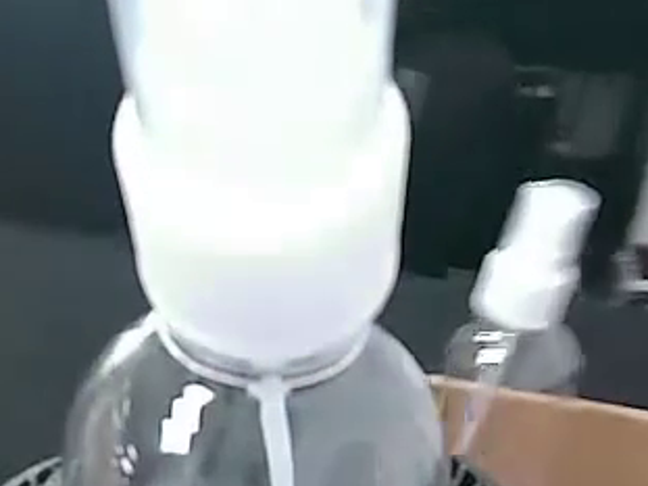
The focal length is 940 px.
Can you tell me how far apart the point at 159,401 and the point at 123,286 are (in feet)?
1.21

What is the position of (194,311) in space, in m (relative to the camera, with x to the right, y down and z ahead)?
(-0.011, 0.006, 0.083)

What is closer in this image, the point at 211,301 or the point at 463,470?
the point at 211,301

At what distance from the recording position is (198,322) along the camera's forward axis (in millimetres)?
84

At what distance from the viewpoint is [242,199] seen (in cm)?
7.4

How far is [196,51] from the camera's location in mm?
67

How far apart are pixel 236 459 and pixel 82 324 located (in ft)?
1.14

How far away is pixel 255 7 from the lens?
0.06 meters

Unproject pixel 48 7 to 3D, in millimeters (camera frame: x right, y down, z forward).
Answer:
(-216, -185, 743)

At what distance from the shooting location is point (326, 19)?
67 millimetres

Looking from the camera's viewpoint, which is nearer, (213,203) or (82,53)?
(213,203)

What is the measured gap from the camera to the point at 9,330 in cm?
42.4

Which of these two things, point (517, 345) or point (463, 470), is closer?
point (463, 470)

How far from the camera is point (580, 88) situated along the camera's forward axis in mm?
1366

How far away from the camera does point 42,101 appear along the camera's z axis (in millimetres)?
799

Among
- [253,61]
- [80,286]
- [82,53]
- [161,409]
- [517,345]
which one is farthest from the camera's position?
[82,53]

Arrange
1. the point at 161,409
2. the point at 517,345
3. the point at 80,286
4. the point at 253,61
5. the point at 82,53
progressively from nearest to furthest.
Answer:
the point at 253,61 → the point at 161,409 → the point at 517,345 → the point at 80,286 → the point at 82,53

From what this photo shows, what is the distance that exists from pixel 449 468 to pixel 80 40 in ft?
2.30

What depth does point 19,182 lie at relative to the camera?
84.8 centimetres

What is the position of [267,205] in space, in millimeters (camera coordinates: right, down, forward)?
(-4, -3, 75)

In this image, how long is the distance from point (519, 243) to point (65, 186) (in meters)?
0.62
